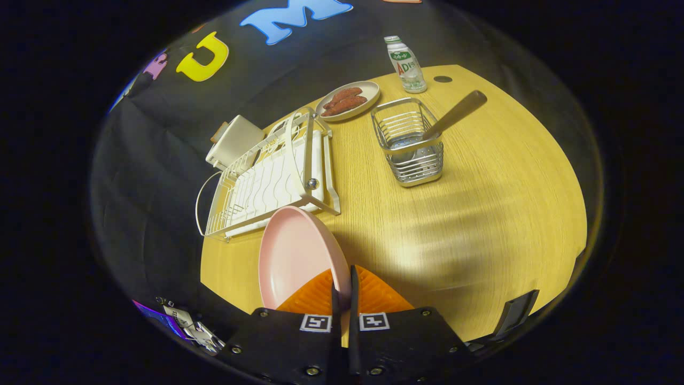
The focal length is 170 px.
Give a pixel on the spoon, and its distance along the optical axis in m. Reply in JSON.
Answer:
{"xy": [454, 115], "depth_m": 0.115}

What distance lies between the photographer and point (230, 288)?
12.75 inches

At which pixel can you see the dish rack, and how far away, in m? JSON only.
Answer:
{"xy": [267, 182], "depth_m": 0.428}

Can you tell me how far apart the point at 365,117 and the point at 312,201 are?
0.962 feet

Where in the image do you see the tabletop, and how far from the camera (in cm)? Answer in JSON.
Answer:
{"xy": [481, 214], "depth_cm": 17.2}

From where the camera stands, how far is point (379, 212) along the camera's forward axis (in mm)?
245

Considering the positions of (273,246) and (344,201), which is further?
(344,201)

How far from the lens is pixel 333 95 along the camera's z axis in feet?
1.57

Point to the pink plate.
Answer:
[294, 256]

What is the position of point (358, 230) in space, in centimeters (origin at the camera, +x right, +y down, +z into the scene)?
(1.5, 5.1, 24.7)

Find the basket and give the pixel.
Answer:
(411, 144)

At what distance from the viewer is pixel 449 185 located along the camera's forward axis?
21.2cm

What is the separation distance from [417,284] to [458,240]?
77 millimetres

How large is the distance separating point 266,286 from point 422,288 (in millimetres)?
222

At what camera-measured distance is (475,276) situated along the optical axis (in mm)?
141

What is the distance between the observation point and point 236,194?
0.49m

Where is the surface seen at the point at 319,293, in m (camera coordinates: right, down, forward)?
(-0.018, 0.068, 0.095)

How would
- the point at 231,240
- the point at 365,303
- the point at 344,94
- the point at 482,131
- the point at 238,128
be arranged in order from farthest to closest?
the point at 238,128 → the point at 344,94 → the point at 231,240 → the point at 482,131 → the point at 365,303

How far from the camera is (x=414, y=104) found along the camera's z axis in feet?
1.08

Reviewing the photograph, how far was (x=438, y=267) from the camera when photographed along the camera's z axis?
6.69 inches

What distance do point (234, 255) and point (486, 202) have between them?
53.7cm

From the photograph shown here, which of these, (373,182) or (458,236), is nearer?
(458,236)
